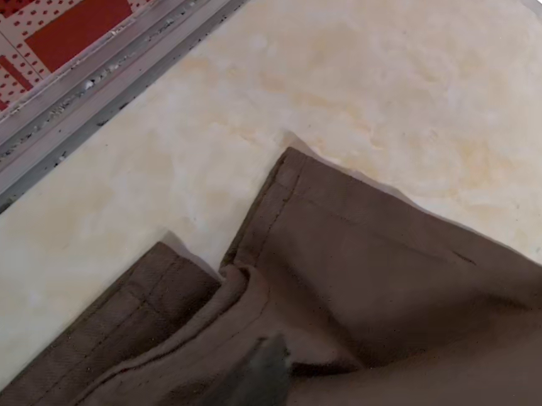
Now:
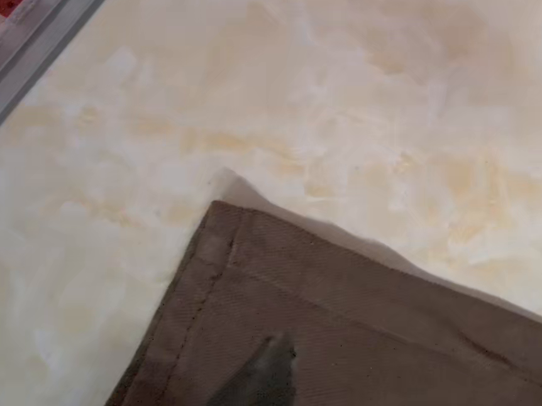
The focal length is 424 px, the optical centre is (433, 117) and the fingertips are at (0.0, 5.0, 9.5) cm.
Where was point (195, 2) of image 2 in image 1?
[306, 14]
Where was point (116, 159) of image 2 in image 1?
[249, 101]
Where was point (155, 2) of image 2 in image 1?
[281, 9]
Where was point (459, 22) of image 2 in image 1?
[469, 58]
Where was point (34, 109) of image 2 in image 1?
[196, 59]
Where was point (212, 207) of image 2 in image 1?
[287, 150]
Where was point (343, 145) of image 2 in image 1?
[395, 118]
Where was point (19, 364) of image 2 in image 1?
[174, 220]
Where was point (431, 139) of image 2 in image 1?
[449, 124]
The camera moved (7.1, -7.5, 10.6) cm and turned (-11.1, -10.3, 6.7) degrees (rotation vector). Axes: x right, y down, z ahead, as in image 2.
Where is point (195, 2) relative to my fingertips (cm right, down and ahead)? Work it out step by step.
In image 1: (306, 14)
Lens distortion: small
Corrected for the turn = (306, 14) rotated by (11.1, 10.3, -6.7) degrees = (364, -60)
Disparity in x = 364 − 195 = 169 px
Pixels from centre = 364 − 433 = -69 px
Depth = (focal length × move right − pixels from centre × move ahead) ÷ disparity = (424 × 7.1 − (-69) × 10.6) ÷ 169 = (3010.4 − (-731.4)) ÷ 169 = 3741.8 ÷ 169 = 22.1 cm
Right of the camera ≈ -12.4 cm
Down from the camera ≈ -5.6 cm
From the fingertips = (right, down, depth) − fingertips = (-12.4, -5.6, 22.1) − (0.0, 5.0, 9.5) = (-12.4, -10.6, 12.6) cm
If I closed now, would that point be between the fingertips? no
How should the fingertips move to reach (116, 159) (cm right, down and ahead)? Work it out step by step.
In image 1: (249, 101)
Lens distortion: small
Corrected for the turn = (249, 101) rotated by (11.1, 10.3, -6.7) degrees = (326, 37)
Disparity in x = 326 − 116 = 210 px
Pixels from centre = 326 − 433 = -107 px
Depth = (focal length × move right − pixels from centre × move ahead) ÷ disparity = (424 × 7.1 − (-107) × 10.6) ÷ 210 = (3010.4 − (-1134.2)) ÷ 210 = 4144.6 ÷ 210 = 19.7 cm
Right of the camera = (x − centre x) × depth ÷ focal length = (116 − 433) × 19.7 ÷ 424 = -14.7 cm
Down from the camera = (y − centre y) × depth ÷ focal length = (159 − 117) × 19.7 ÷ 424 = 2.0 cm
From the fingertips = (right, down, depth) − fingertips = (-14.7, 2.0, 19.7) − (0.0, 5.0, 9.5) = (-14.7, -3.0, 10.2) cm
If I closed now, would that point be between the fingertips? no
